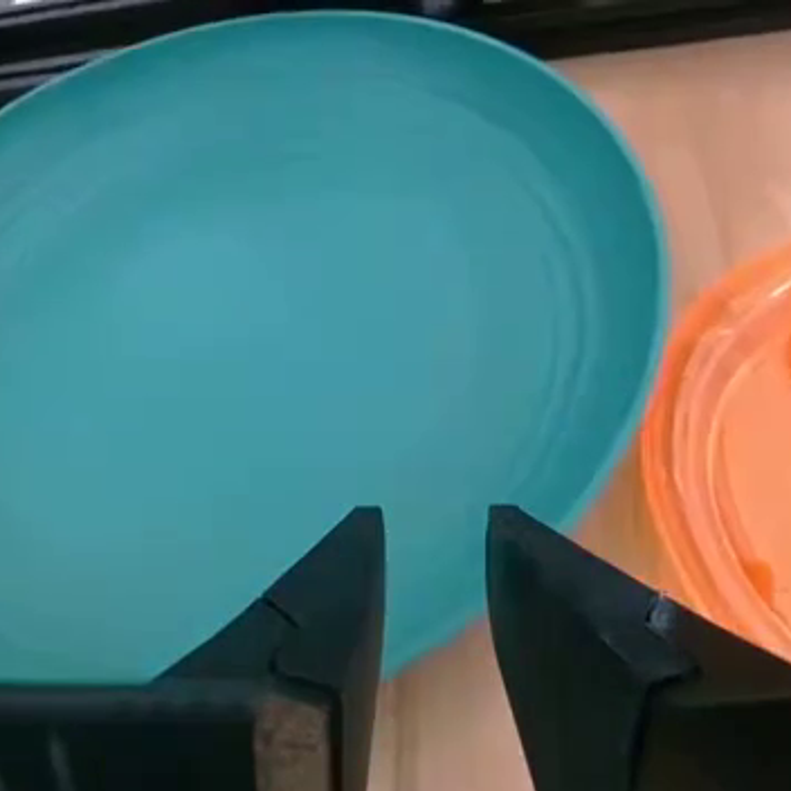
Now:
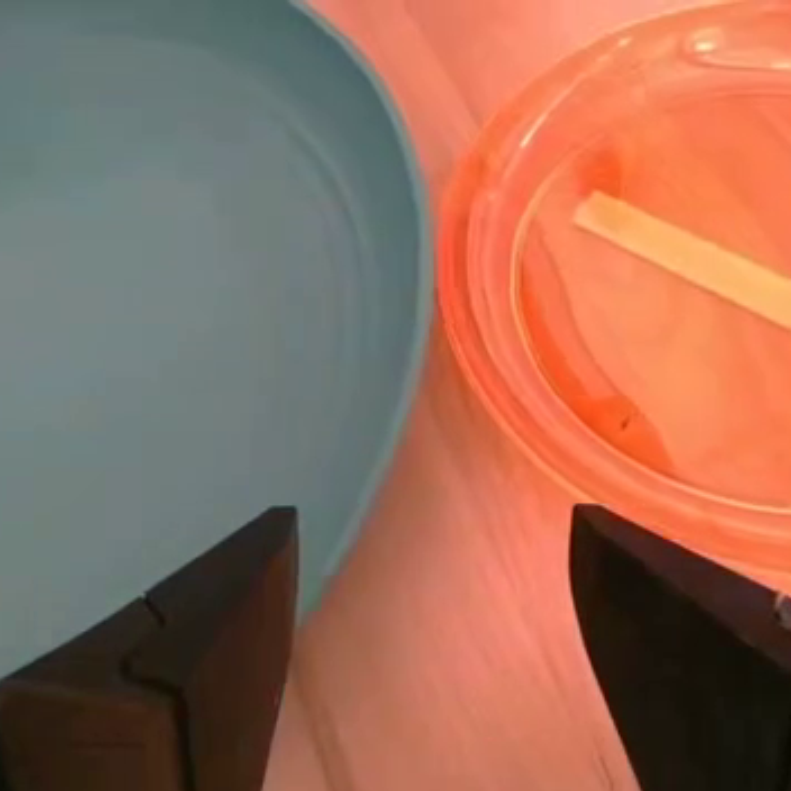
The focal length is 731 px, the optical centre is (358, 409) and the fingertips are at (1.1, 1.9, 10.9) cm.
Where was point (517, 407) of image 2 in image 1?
[688, 538]
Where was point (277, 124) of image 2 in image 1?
[545, 211]
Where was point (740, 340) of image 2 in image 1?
out of view
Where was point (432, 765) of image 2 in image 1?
out of view
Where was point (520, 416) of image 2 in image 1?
[684, 545]
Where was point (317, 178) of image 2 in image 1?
[566, 268]
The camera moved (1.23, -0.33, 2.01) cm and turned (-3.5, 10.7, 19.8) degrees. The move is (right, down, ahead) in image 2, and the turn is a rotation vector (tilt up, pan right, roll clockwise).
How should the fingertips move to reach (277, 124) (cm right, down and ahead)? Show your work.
In image 1: (545, 211)
Lens distortion: small
Corrected for the turn = (545, 211) rotated by (3.5, -10.7, -19.8) degrees = (325, 139)
Parallax in x = 325 - 277 = 48 px
Pixels from centre = 325 - 358 = -33 px
Depth = (focal length × move right - pixels from centre × move ahead) / parallax = (731 × 1.23 - (-33) × 2.01) / 48 = (899.13 - (-66.33)) / 48 = 965.46 / 48 = 20.1 cm
Right of the camera = (x - centre x) × depth / focal length = (277 - 358) × 20.1 / 731 = -2.2 cm
Down from the camera = (y - centre y) × depth / focal length = (124 - 409) × 20.1 / 731 = -7.8 cm
From the fingertips = (right, down, depth) - fingertips = (-2.2, -7.8, 20.1) - (1.1, 1.9, 10.9) = (-3.3, -9.7, 9.2) cm
Between the fingers? no
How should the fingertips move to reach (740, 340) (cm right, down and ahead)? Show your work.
In image 1: out of view, so can't triangulate
Depth by eye ≈ 16.3 cm
Right of the camera = (x - centre x) × depth / focal length = (740 - 358) × 16.3 / 731 = 8.5 cm
Down from the camera = (y - centre y) × depth / focal length = (340 - 409) × 16.3 / 731 = -1.5 cm
From the fingertips = (right, down, depth) - fingertips = (8.5, -1.5, 16.3) - (1.1, 1.9, 10.9) = (7.4, -3.4, 5.4) cm
Between the fingers? no
